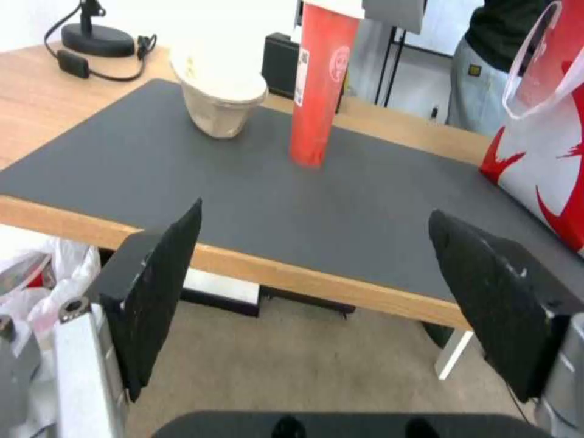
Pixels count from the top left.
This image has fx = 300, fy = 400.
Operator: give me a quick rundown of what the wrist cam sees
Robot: A wooden table with a dark grey mat on top, holding a pale bowl-like container, a tall red cup and a red and white bag on the right. Two black gripper fingers show at the left and right edges. Someone is standing in the background, and there's a white plastic bag off to the left below the tabletop.
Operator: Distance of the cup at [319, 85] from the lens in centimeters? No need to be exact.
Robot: 41 cm
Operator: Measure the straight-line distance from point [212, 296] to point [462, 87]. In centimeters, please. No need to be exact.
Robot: 131 cm
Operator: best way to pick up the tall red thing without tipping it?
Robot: Grip its sides gently, keep it upright
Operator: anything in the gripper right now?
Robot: No, the fingers are open with nothing between them.
